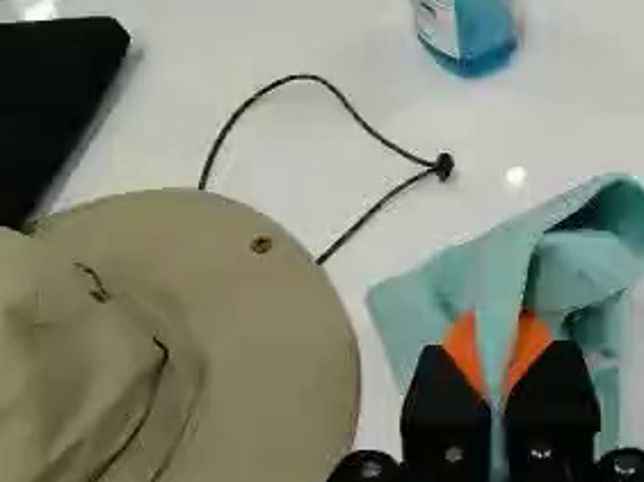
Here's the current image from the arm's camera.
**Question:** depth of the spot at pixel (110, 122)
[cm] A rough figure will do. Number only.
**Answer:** 51

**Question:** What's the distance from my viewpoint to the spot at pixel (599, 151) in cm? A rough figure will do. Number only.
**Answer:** 33

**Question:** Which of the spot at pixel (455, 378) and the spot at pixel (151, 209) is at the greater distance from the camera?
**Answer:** spot at pixel (151, 209)

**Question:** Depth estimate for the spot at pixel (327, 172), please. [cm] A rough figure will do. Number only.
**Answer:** 40

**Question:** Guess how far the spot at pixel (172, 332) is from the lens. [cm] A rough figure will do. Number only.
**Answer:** 32

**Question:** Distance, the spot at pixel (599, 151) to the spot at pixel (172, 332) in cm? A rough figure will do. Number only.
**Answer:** 28

